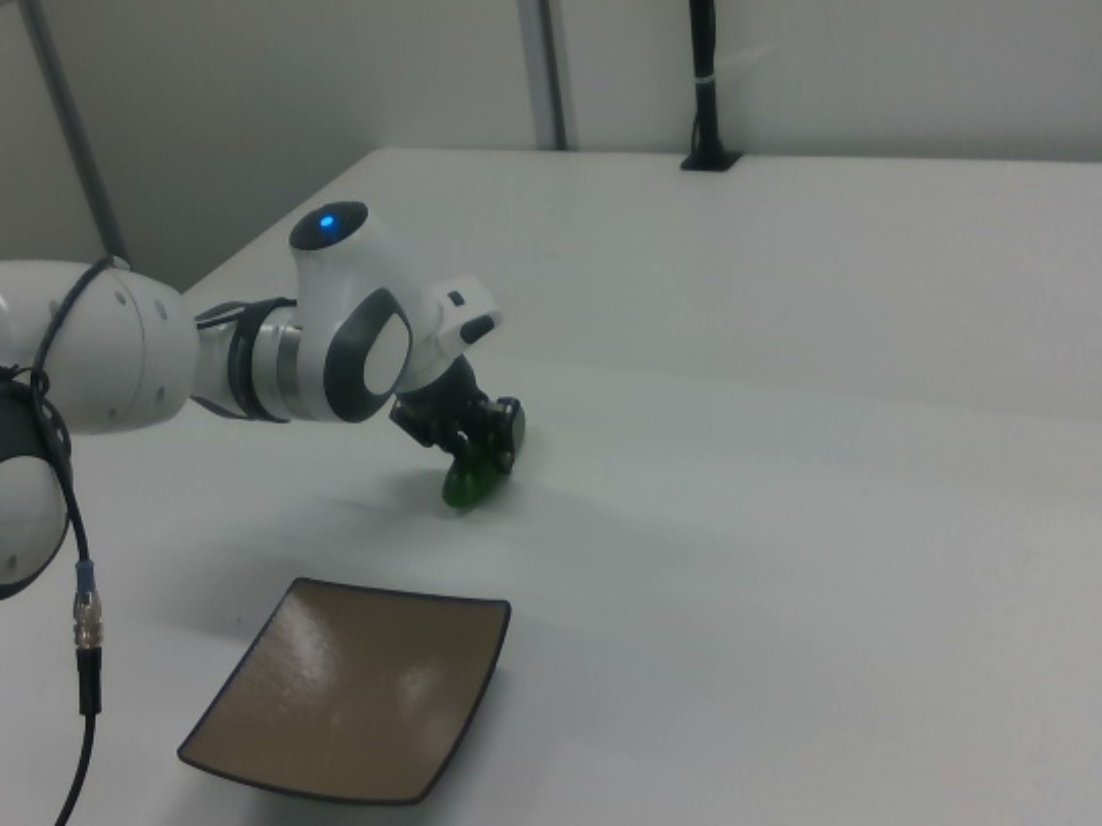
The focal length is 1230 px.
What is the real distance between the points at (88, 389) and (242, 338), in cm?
27.2
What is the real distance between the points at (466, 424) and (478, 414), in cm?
2.0
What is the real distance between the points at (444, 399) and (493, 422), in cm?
9.1
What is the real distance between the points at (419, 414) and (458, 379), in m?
0.050
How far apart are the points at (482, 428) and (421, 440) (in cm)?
7.3
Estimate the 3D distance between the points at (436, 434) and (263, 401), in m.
0.246
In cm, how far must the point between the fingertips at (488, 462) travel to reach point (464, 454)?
2.6
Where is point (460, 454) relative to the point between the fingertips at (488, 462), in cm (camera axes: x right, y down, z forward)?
-2.9, -0.9, -0.7
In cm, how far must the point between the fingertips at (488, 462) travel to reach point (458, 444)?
3.8
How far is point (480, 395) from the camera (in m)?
1.162
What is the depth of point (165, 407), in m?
0.799
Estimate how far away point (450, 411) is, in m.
1.138
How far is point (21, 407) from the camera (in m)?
0.666
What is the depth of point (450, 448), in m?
1.242
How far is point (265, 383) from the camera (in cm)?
99.2
